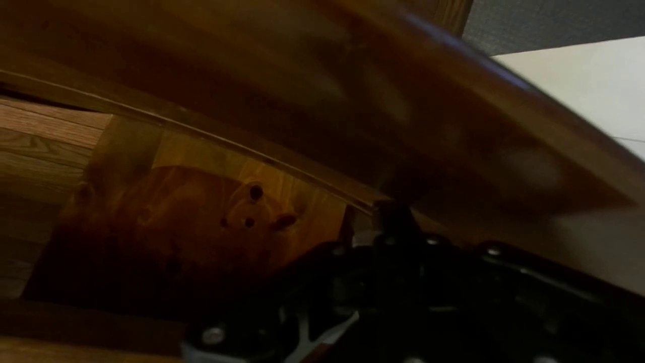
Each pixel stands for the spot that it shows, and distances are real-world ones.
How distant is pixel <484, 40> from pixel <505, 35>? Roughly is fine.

6 centimetres.

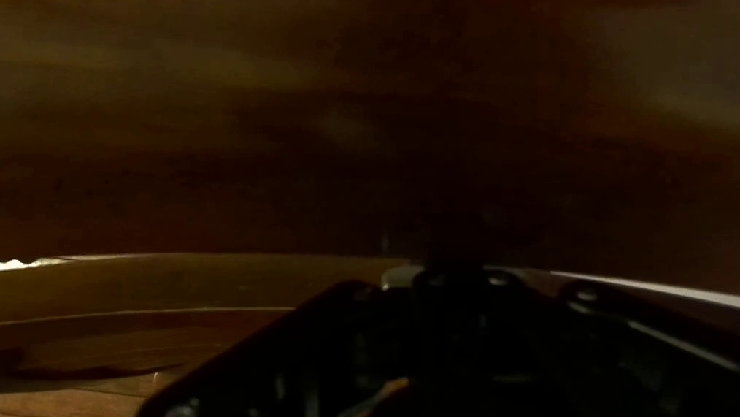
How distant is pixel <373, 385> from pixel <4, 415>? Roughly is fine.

111 centimetres.

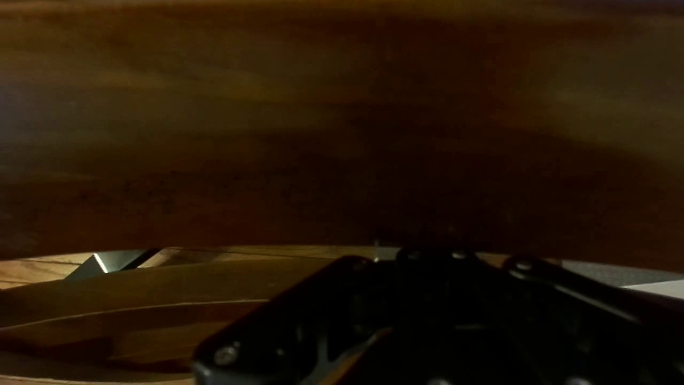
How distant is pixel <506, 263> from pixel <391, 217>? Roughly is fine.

4 centimetres.

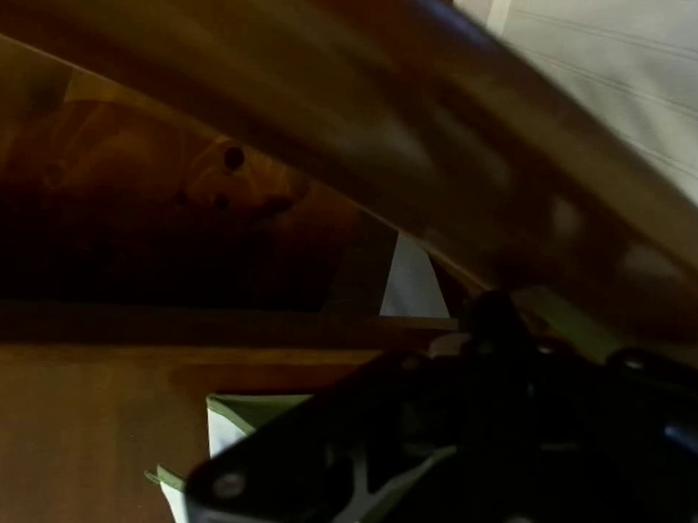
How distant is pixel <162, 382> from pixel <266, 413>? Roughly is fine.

6 centimetres.

